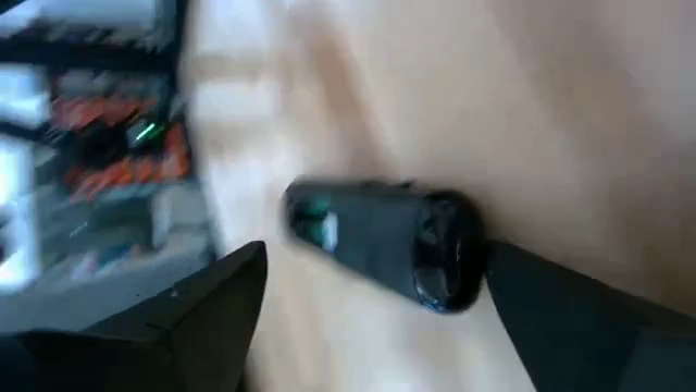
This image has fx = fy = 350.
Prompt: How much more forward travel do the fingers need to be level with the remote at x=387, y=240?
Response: About 21 millimeters.

